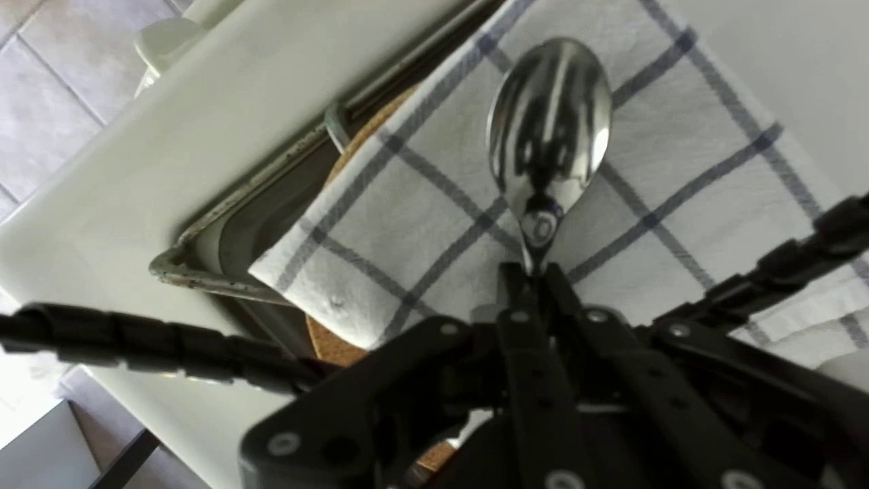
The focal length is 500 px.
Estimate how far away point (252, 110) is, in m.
0.213
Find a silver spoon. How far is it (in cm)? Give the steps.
Location: (553, 115)
Opposite edges: (486, 122), (593, 175)
Size in pixels = √((593 − 486)² + (175 − 122)²) = 119 px
Physical size ≈ 3.4 cm
Distance = focal length × physical size / size in pixels = 500 × 3.4 / 119 = 14.3 cm
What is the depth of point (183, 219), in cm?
23.1
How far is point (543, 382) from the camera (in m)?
0.094
